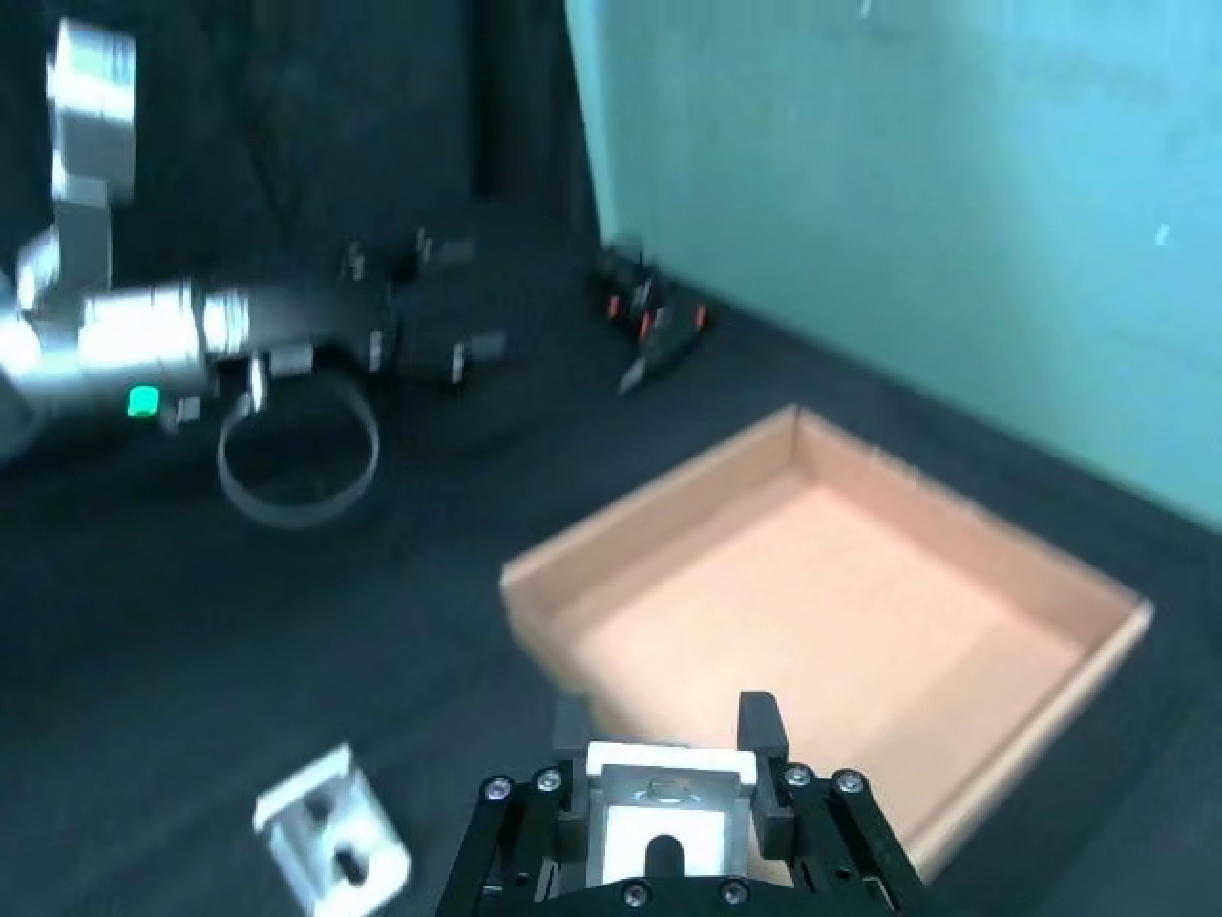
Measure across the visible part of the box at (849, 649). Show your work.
Real span ~ 20.9 cm
Endpoints: (602, 512), (1039, 755)
Apparent span = sqrt((1039 - 602)**2 + (755 - 512)**2) = 500 px
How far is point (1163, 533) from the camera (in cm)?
40.2
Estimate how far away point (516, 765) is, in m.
0.318
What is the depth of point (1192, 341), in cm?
61.5
